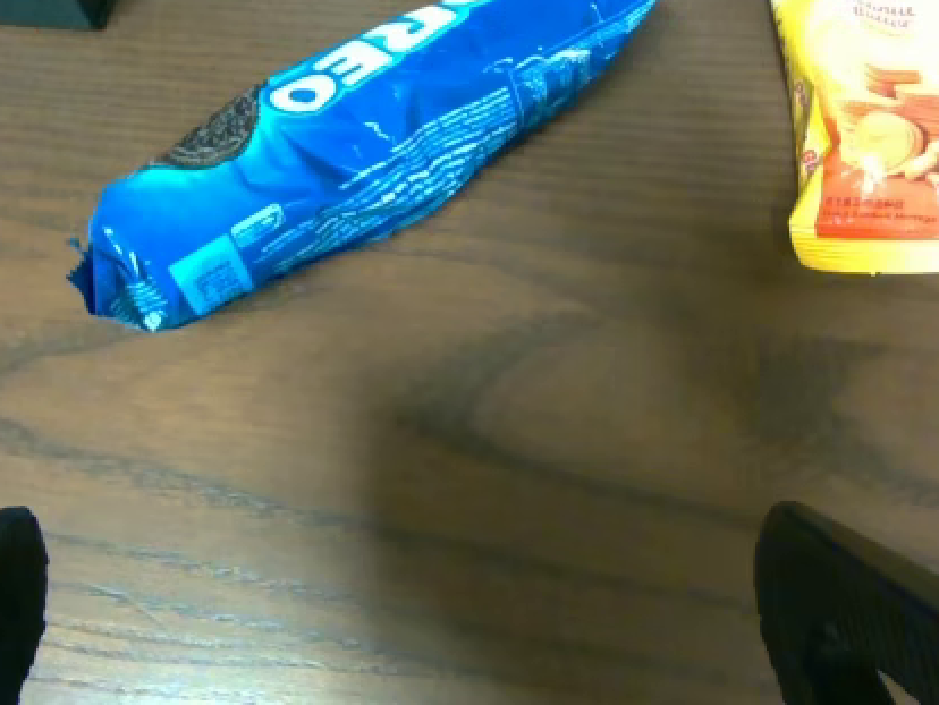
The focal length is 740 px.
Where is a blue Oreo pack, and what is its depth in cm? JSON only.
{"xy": [334, 157], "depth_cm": 19.2}
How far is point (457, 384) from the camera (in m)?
0.203
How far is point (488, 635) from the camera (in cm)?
17.8
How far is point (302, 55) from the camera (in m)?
0.249
